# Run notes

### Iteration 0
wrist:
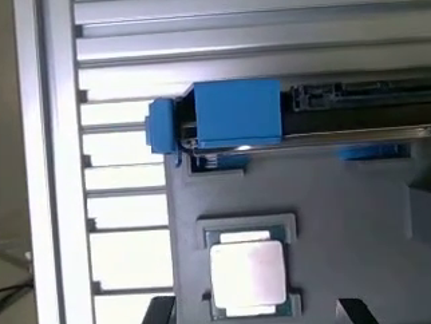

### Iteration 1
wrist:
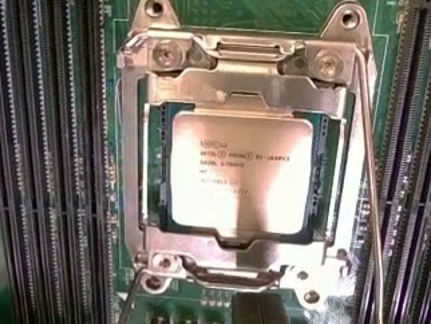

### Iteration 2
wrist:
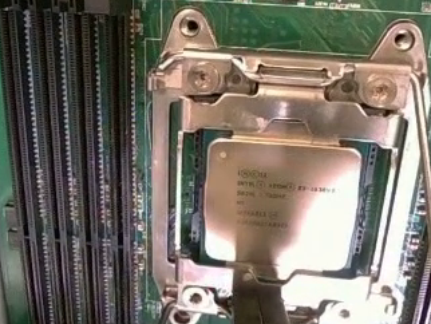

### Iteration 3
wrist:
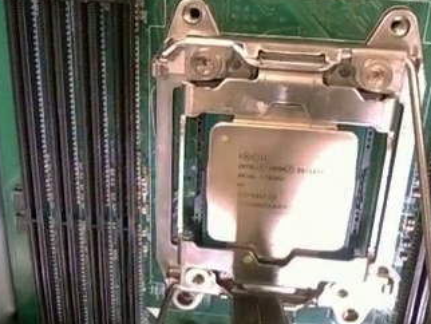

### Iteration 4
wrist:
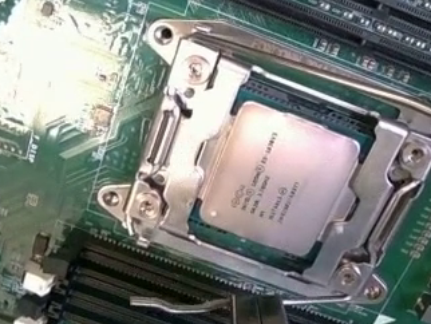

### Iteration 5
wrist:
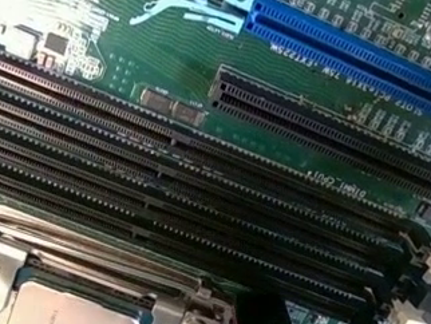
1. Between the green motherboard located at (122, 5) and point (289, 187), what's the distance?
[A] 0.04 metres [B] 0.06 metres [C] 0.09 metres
B
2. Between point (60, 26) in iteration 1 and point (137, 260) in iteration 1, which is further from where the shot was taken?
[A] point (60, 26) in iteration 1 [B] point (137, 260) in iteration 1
B
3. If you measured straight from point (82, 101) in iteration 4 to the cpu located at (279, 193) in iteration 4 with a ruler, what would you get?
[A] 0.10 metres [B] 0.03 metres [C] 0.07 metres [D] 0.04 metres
C
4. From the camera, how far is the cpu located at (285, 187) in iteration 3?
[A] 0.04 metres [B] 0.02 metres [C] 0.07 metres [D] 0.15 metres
D
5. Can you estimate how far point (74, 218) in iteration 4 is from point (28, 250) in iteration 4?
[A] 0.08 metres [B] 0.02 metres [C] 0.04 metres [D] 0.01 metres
B
